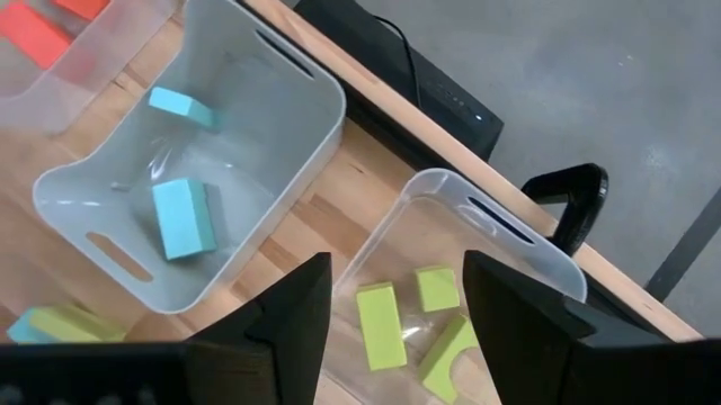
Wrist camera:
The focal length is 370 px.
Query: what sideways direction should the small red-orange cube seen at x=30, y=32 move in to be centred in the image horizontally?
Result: right
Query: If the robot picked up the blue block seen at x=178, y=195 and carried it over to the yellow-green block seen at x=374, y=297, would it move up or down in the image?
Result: down
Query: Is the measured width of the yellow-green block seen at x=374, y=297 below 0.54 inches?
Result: nope
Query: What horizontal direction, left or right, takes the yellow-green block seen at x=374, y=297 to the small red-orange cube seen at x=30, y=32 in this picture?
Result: left
